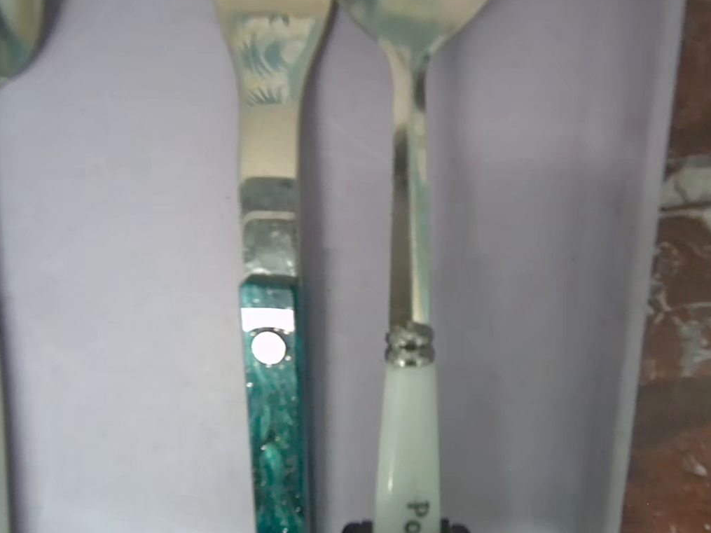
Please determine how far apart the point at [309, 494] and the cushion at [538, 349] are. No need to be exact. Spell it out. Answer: Cushion not found
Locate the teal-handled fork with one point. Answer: [270, 232]
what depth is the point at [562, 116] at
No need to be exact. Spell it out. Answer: Nine centimetres
